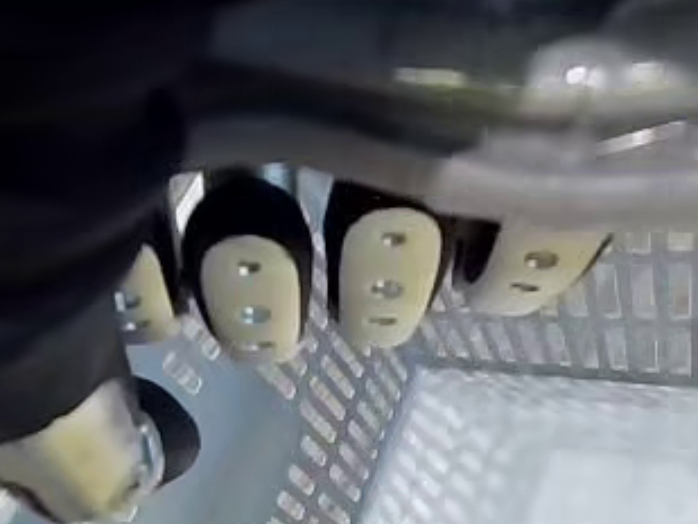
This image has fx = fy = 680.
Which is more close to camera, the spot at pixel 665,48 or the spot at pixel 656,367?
the spot at pixel 665,48
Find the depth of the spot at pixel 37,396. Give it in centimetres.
7.0 centimeters
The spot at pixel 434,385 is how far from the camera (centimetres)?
35.9 centimeters
